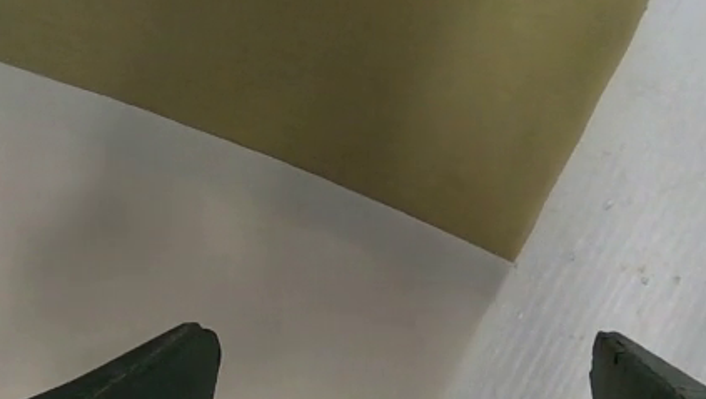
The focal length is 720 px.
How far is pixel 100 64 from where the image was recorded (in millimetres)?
152

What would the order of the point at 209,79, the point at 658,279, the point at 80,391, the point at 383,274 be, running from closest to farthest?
the point at 80,391, the point at 209,79, the point at 383,274, the point at 658,279

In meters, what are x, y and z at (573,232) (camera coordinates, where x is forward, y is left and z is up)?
(0.188, -0.059, -0.009)

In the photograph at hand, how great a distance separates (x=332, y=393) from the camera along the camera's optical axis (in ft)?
0.593

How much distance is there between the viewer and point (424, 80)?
0.166 m

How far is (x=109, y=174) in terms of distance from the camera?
159mm

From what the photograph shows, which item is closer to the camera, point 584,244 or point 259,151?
point 259,151

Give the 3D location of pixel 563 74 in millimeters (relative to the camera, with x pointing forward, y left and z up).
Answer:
(174, -51, 30)

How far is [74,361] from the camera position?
16.5 cm

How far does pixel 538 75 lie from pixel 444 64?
0.080 ft

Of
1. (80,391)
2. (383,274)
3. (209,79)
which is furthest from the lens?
(383,274)

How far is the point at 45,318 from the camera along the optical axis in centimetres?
16.2

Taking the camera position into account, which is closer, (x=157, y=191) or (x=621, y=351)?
(x=621, y=351)

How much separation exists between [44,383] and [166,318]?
0.030 metres

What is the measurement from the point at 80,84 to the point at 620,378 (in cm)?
11.9

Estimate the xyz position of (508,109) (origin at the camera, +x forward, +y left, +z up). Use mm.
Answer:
(173, -38, 21)

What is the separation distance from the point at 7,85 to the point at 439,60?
0.293 feet

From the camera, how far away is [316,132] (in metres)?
0.164

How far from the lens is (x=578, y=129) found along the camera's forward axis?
18.1 cm

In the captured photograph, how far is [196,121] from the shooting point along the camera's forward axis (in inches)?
6.27

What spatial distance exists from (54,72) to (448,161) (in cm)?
8.6

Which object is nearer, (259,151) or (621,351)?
(621,351)
